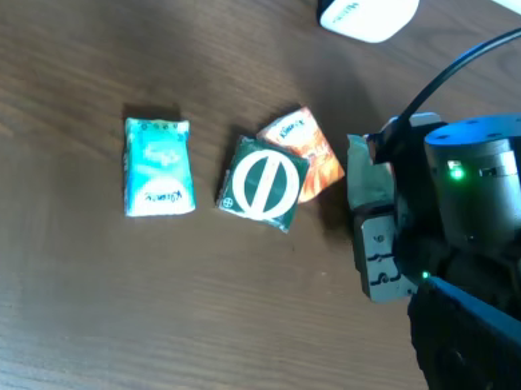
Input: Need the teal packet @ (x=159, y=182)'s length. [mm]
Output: 72
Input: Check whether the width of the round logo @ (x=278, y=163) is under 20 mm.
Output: Nope
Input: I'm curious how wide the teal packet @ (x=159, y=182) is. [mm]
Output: 49
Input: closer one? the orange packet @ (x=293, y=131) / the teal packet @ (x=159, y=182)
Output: teal packet
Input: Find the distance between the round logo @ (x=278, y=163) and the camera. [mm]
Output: 360
